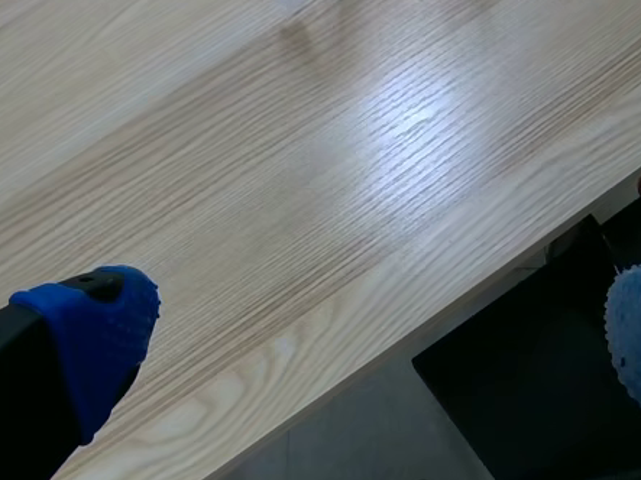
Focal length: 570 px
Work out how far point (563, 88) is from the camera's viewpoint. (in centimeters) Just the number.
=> 28.8
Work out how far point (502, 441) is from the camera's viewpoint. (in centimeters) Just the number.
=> 44.3
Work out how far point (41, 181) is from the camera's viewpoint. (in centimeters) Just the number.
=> 33.8
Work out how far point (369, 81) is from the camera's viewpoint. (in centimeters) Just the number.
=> 31.5
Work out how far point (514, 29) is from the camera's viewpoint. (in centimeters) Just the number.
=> 30.9
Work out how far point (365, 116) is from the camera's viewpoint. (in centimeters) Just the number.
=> 30.7
